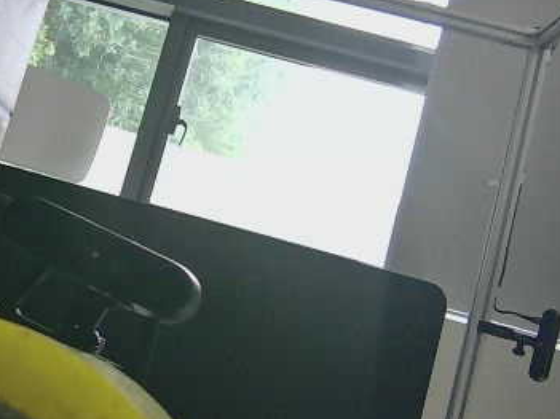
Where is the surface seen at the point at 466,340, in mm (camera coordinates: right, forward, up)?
(328, 1370, -232)

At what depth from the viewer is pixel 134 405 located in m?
0.15

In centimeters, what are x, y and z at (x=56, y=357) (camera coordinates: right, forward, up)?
(-4.4, 14.5, -3.0)

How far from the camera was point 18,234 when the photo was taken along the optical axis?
0.33 metres

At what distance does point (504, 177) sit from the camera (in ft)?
4.68

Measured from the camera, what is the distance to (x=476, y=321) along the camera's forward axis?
4.493 ft

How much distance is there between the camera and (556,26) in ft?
4.43

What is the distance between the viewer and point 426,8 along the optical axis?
1.40 m

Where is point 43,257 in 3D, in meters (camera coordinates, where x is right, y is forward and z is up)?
(-0.107, 0.328, -0.022)

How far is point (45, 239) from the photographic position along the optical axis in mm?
330

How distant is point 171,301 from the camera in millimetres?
315

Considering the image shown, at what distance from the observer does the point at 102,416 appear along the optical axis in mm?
146
